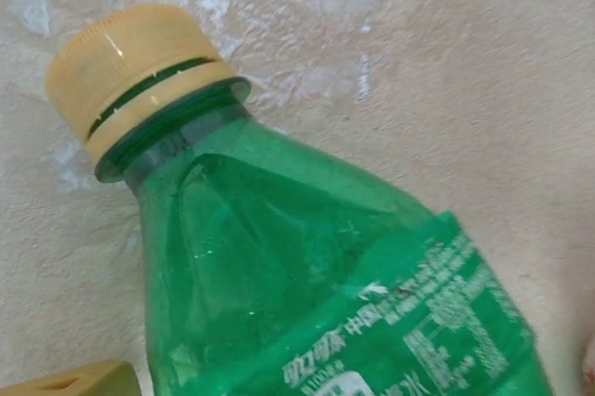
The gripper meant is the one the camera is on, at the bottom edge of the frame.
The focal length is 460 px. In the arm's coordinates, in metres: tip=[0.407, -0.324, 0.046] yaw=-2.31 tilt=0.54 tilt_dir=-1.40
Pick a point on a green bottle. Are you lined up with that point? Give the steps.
Green bottle: at (340, 330)
Where the gripper would land: (362, 376)
Offset right in the picture ≈ -0.009 m
Offset up in the picture ≈ 0.015 m
Picture right, in the arm's axes = (cos(yaw), sin(yaw)) = (cos(-2.31), sin(-2.31)) = (-0.674, -0.739)
Picture up, in the arm's axes = (-sin(yaw), cos(yaw)) = (0.739, -0.674)
Move = offset right * picture right + offset up * picture up = -0.009 * (-0.674, -0.739) + 0.015 * (0.739, -0.674) = (0.017, -0.003) m
New position = tip + move = (0.407, -0.324) + (0.017, -0.003) = (0.424, -0.327) m
Distance to move = sqrt(0.017^2 + (-0.003)^2) = 0.017 m
Lined up (within 0.02 m)? 0.017 < 0.02, so yes
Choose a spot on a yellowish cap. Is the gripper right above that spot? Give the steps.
Yellowish cap: at (140, 72)
Where the gripper would land: (362, 376)
Offset right in the picture ≈ -0.041 m
Offset up in the picture ≈ 0.056 m
Picture right, in the arm's axes = (cos(yaw), sin(yaw)) = (cos(-2.31), sin(-2.31)) = (-0.674, -0.739)
Picture up, in the arm's axes = (-sin(yaw), cos(yaw)) = (0.739, -0.674)
Move = offset right * picture right + offset up * picture up = -0.041 * (-0.674, -0.739) + 0.056 * (0.739, -0.674) = (0.069, -0.007) m
New position = tip + move = (0.407, -0.324) + (0.069, -0.007) = (0.476, -0.331) m
Distance to move = sqrt(0.069^2 + (-0.007)^2) = 0.069 m
Lined up (within 0.02 m)? 0.069 >= 0.02, so no
